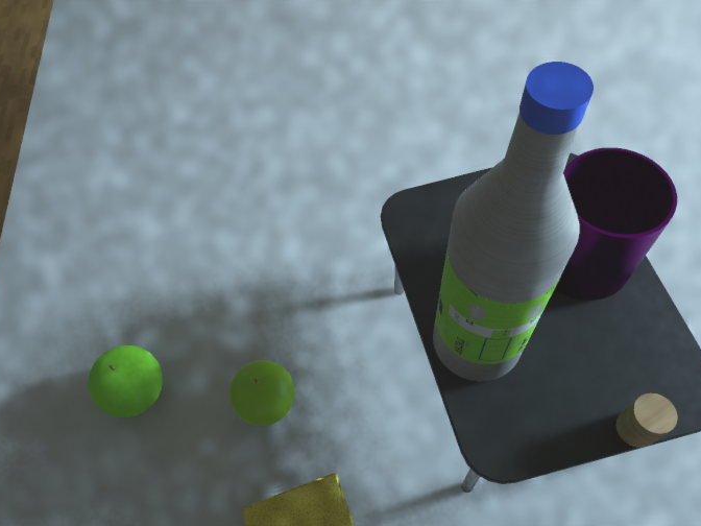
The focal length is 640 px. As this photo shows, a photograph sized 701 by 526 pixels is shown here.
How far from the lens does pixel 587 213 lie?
600mm

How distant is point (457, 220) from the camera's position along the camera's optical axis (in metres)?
0.395

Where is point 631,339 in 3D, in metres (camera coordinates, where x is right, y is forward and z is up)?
(0.239, 0.554, -0.065)

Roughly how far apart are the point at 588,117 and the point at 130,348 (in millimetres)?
665

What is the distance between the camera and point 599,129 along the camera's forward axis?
875 millimetres

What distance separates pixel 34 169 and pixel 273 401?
518 millimetres

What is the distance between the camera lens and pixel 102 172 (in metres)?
0.881

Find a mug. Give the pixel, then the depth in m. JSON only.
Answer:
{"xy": [617, 207], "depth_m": 0.576}

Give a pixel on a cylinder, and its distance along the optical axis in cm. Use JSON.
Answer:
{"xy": [647, 420], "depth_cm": 47.8}

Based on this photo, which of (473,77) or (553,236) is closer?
(553,236)

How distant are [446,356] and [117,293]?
17.74 inches

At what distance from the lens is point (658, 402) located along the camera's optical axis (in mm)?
484

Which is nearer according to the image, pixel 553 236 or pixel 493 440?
pixel 553 236

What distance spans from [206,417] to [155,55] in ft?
1.944

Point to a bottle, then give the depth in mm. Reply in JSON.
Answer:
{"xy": [512, 233], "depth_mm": 363}

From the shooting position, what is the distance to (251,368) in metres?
0.665

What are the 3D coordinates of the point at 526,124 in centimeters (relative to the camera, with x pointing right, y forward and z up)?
(8.4, 31.1, 6.7)

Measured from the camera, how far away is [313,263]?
2.604 feet

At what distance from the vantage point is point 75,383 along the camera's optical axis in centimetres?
72.9

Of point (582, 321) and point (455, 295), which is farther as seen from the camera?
point (582, 321)
